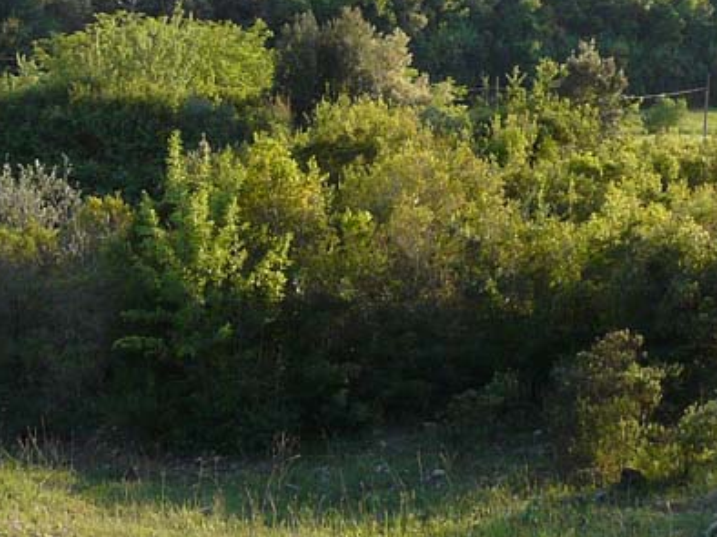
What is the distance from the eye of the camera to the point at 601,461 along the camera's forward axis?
11.6m

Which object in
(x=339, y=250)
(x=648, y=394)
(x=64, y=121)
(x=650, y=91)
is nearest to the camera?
(x=648, y=394)

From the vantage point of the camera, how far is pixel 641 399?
12164 millimetres

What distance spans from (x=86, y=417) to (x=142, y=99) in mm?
10313

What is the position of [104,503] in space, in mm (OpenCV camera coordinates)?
(-2163, 2009, 10371)

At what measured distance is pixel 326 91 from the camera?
25.6 meters

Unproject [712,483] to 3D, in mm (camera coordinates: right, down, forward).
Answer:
(3015, 1850, 11095)

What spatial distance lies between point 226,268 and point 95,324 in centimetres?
162

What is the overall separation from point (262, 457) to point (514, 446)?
2.64 m

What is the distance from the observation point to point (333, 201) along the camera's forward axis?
16192 mm

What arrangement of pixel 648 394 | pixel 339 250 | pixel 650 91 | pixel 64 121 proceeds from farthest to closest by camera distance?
pixel 650 91, pixel 64 121, pixel 339 250, pixel 648 394

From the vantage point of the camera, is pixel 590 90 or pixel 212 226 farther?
pixel 590 90

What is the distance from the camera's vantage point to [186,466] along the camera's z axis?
12.8 m

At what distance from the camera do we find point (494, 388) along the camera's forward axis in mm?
13558

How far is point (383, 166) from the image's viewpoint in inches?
633

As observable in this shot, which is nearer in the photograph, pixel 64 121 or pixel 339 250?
pixel 339 250

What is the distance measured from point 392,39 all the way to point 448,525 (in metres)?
18.0

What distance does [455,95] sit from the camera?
29.4 metres

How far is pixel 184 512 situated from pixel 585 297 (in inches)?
231

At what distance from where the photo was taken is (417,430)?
1399 centimetres

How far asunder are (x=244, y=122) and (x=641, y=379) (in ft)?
40.1

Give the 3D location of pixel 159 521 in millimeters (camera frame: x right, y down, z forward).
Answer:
(-1605, 2046, 9852)

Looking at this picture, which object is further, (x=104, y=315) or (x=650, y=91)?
(x=650, y=91)
